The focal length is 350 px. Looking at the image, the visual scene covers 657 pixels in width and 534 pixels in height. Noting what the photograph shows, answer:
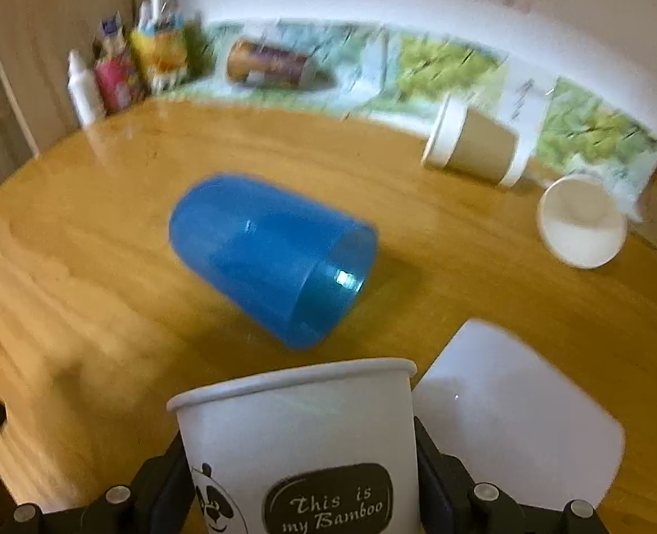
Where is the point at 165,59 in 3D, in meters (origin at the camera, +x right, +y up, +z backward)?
(-0.242, 0.343, -0.441)

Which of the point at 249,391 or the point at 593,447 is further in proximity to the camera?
the point at 593,447

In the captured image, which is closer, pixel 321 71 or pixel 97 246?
pixel 97 246

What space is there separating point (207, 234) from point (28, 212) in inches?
11.77

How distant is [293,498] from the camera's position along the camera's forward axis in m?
0.056

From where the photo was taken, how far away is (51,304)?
0.636ft

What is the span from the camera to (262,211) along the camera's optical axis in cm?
16.0

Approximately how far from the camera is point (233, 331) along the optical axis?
0.182 meters

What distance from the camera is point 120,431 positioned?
14.0cm

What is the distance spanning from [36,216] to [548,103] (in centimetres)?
57.6

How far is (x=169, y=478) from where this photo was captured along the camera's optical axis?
6.8 centimetres

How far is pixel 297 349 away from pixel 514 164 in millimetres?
232

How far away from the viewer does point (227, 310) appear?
192mm

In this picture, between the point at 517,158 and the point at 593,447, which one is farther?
the point at 517,158

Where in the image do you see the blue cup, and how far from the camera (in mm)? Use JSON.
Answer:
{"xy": [270, 267], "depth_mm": 147}

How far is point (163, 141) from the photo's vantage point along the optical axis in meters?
0.347

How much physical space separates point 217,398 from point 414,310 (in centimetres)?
14.9

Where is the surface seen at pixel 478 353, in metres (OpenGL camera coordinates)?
(0.056, -0.030, -0.120)
